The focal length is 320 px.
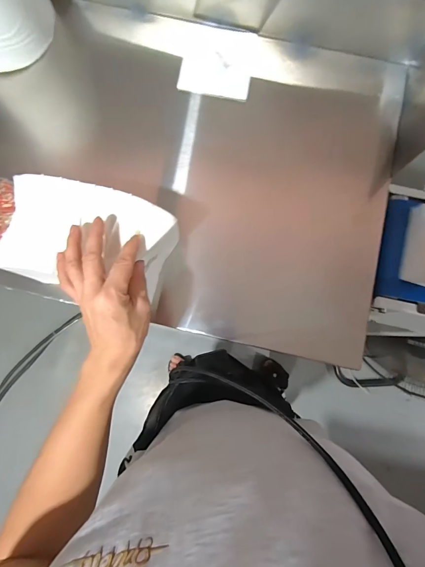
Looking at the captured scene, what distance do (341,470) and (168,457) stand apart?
5.04 inches

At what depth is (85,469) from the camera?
323 mm

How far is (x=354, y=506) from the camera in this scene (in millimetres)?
206

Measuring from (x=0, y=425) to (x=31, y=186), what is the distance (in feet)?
4.479

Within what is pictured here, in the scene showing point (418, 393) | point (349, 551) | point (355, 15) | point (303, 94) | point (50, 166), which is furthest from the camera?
point (418, 393)

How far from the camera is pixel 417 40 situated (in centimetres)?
49.1

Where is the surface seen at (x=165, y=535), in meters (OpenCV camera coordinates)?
(-0.028, 0.152, 0.194)

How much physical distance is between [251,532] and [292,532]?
24 millimetres

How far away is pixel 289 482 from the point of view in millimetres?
215

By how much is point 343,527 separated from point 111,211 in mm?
352

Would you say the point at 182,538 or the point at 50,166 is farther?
the point at 50,166

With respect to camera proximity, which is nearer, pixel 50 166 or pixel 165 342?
pixel 50 166

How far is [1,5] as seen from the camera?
0.444 metres

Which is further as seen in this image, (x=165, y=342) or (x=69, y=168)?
(x=165, y=342)

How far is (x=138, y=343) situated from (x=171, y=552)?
18.4 centimetres

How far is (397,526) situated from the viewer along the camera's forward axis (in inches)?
7.64

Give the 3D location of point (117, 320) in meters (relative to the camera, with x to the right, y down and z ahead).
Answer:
(-0.094, 0.037, 0.318)

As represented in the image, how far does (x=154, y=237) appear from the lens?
37.0 centimetres

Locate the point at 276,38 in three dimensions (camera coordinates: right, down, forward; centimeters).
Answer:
(11.0, -41.7, 54.7)

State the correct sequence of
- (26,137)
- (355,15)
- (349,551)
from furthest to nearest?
(26,137) → (355,15) → (349,551)

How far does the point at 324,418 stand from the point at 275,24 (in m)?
1.245

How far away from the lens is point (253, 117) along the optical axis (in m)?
0.643

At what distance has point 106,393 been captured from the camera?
1.074 feet
